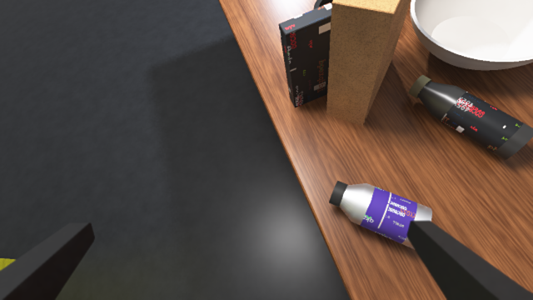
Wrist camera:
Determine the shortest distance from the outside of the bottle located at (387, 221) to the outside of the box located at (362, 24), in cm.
9.8
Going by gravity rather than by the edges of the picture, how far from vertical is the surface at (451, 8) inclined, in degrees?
47
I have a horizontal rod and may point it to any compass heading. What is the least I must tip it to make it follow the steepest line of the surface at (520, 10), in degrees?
48
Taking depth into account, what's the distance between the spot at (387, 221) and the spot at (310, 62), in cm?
21.5
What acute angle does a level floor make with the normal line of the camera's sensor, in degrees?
62
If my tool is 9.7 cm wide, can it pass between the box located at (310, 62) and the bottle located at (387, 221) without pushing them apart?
yes
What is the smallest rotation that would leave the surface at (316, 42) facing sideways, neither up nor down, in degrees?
0
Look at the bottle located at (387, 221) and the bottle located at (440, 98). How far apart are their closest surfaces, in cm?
11.5
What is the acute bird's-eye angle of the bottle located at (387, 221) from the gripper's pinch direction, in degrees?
28
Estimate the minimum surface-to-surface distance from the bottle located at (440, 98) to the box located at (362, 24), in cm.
4.0
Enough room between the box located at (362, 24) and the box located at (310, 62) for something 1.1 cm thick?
no
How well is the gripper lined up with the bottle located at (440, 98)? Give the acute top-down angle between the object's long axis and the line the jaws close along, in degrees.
50
